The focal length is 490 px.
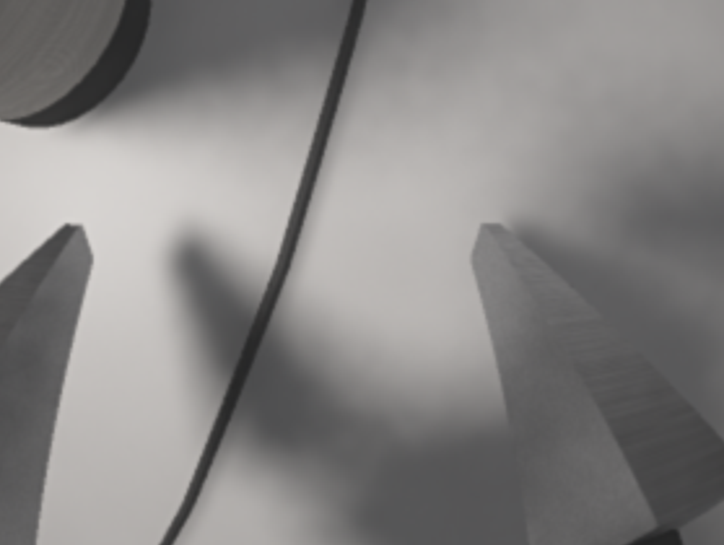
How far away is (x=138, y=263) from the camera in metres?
0.105

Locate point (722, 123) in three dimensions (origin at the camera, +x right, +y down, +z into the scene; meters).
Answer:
(0.104, -0.035, 0.109)

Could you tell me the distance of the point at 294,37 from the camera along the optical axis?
100 millimetres

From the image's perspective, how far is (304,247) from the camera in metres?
0.106

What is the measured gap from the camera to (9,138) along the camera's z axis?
0.323 feet

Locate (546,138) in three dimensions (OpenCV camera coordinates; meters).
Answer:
(0.044, -0.029, 0.106)

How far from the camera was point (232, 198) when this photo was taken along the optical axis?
0.104m

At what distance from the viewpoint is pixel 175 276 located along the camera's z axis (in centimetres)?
10.6

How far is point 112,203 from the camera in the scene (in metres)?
0.102

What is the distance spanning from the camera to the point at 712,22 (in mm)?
105

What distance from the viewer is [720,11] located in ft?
0.344

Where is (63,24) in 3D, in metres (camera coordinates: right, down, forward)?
(-0.052, -0.043, 0.067)
